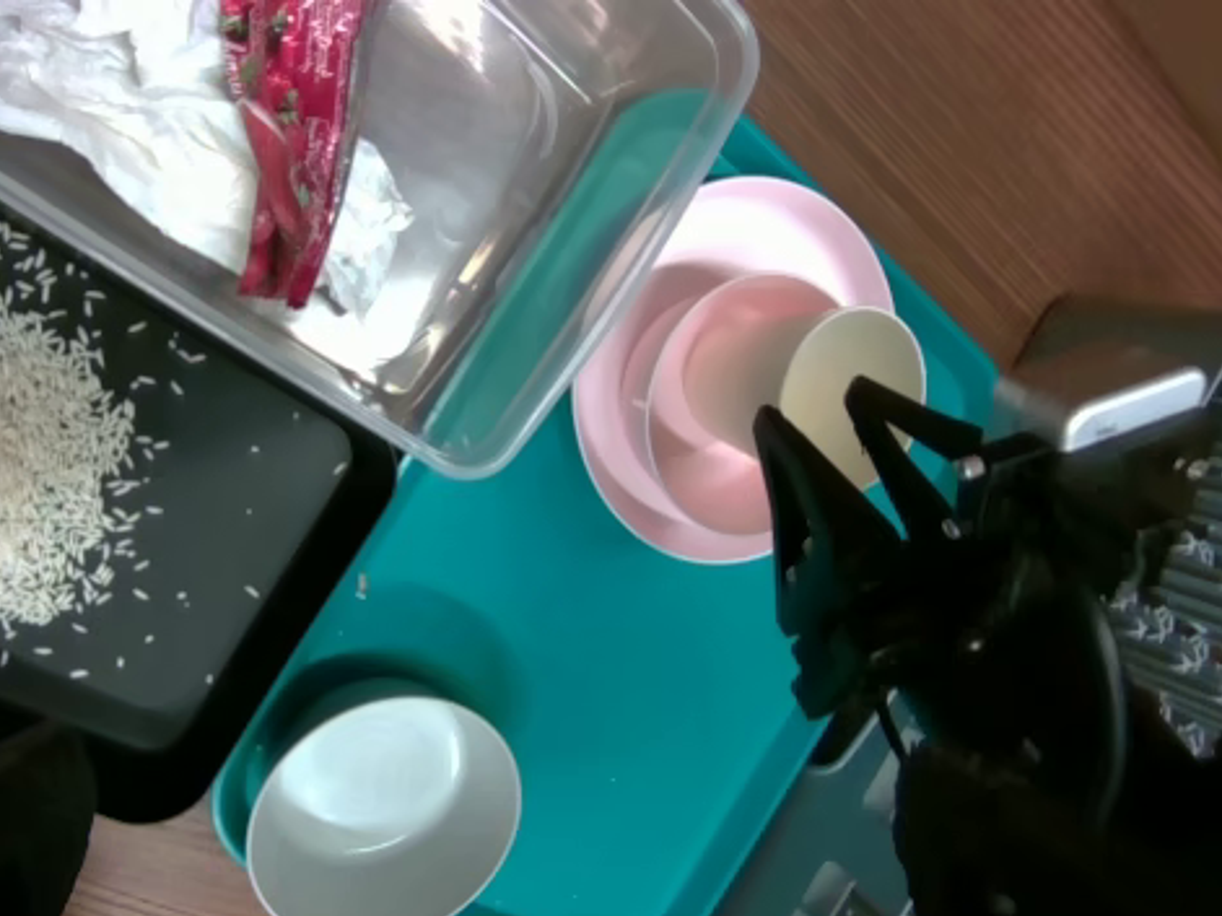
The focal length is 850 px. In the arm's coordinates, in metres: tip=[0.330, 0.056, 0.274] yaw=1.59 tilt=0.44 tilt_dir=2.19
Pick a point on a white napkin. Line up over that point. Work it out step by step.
White napkin: pixel (89, 76)
Going straight down, the gripper lands at: (252, 416)
Gap right in the picture ~ -0.050 m
Gap up in the picture ~ 0.120 m
Picture right, in the arm's axes = (cos(yaw), sin(yaw)) = (cos(1.59), sin(1.59)) = (-0.019, 1.000)
Picture up, in the arm's axes = (-sin(yaw), cos(yaw)) = (-1.000, -0.019)
Move = gap right * picture right + gap up * picture up = -0.050 * (-0.019, 1.000) + 0.120 * (-1.000, -0.019) = (-0.119, -0.052) m
Target = tip + move = (0.330, 0.056) + (-0.119, -0.052) = (0.211, 0.004) m
Distance to move = sqrt((-0.119)**2 + (-0.052)**2) = 0.130 m
Lined up already (within 0.02 m)? 0.130 >= 0.02, so no
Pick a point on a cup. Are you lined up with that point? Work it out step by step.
Cup: pixel (382, 826)
Going straight down, the gripper lands at: (252, 416)
Gap right in the picture ~ 0.050 m
Gap up in the picture ~ -0.205 m
Picture right, in the arm's axes = (cos(yaw), sin(yaw)) = (cos(1.59), sin(1.59)) = (-0.019, 1.000)
Picture up, in the arm's axes = (-sin(yaw), cos(yaw)) = (-1.000, -0.019)
Move = gap right * picture right + gap up * picture up = 0.050 * (-0.019, 1.000) + (-0.205) * (-1.000, -0.019) = (0.204, 0.054) m
Target = tip + move = (0.330, 0.056) + (0.204, 0.054) = (0.534, 0.110) m
Distance to move = sqrt(0.204**2 + 0.054**2) = 0.211 m
Lined up (within 0.02 m)? 0.211 >= 0.02, so no
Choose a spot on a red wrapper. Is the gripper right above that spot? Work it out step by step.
Red wrapper: pixel (291, 37)
Going straight down, the gripper lands at: (252, 416)
Gap right in the picture ~ 0.015 m
Gap up in the picture ~ 0.136 m
Picture right, in the arm's axes = (cos(yaw), sin(yaw)) = (cos(1.59), sin(1.59)) = (-0.019, 1.000)
Picture up, in the arm's axes = (-sin(yaw), cos(yaw)) = (-1.000, -0.019)
Move = gap right * picture right + gap up * picture up = 0.015 * (-0.019, 1.000) + 0.136 * (-1.000, -0.019) = (-0.136, 0.012) m
Target = tip + move = (0.330, 0.056) + (-0.136, 0.012) = (0.194, 0.068) m
Distance to move = sqrt((-0.136)**2 + 0.012**2) = 0.137 m
Lined up (within 0.02 m)? 0.137 >= 0.02, so no
